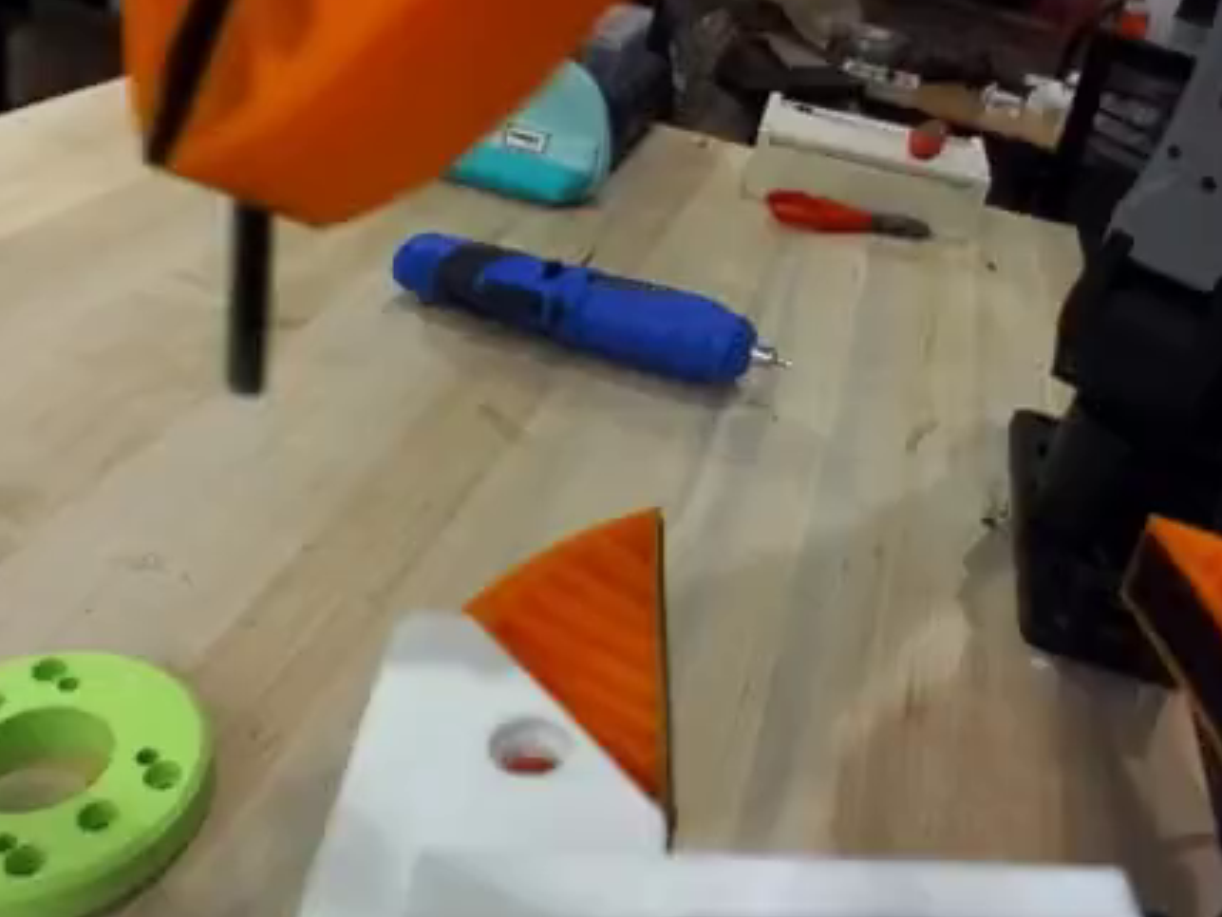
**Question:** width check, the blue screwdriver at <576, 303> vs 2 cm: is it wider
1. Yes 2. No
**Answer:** 1.

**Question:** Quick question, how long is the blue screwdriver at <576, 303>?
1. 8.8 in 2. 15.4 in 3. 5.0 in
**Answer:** 1.

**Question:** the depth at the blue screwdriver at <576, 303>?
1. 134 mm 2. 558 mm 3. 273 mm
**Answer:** 2.

